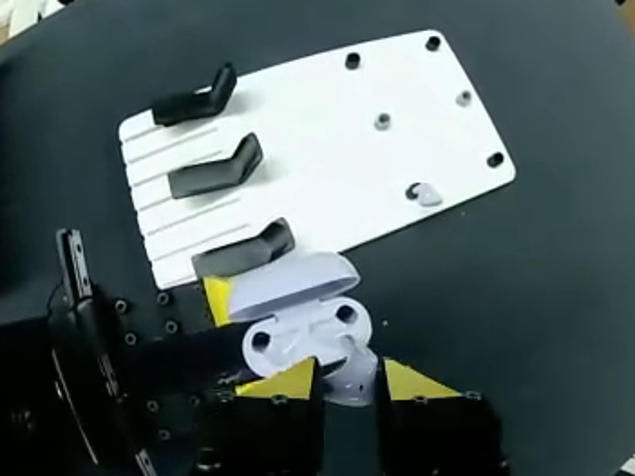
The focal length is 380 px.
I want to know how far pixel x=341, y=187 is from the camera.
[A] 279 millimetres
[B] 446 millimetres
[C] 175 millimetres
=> A
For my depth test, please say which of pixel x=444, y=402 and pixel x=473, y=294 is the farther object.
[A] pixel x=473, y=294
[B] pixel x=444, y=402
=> A
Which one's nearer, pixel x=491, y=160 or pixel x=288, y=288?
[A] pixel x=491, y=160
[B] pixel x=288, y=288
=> B
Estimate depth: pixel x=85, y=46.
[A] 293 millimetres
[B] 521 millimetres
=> A
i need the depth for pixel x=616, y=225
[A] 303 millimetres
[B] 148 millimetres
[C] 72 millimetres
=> A
